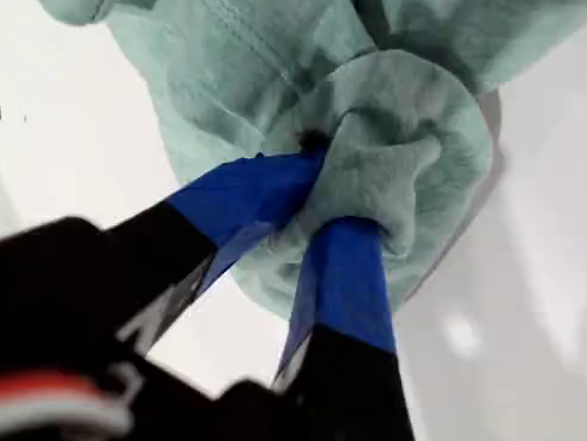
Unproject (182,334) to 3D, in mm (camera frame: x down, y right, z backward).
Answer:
(57, -55, -301)

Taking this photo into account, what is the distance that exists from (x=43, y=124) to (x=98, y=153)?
0.040 m

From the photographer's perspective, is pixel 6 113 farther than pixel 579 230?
Yes

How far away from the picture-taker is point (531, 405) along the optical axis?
220 millimetres

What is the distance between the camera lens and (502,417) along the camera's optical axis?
225 millimetres

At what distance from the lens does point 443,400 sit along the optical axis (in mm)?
237

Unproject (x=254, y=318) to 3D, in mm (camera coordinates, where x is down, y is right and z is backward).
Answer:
(45, -18, -272)

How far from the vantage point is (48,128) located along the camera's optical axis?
31.7 cm

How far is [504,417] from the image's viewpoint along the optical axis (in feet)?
0.739

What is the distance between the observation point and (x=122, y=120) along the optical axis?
29.2 cm

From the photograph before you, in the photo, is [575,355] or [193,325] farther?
[193,325]

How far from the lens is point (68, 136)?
0.311m

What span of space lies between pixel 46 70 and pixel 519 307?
254mm

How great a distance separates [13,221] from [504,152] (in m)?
0.282

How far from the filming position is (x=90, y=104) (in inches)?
11.75

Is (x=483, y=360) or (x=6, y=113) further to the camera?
(x=6, y=113)

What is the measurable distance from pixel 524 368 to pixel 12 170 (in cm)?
28.6
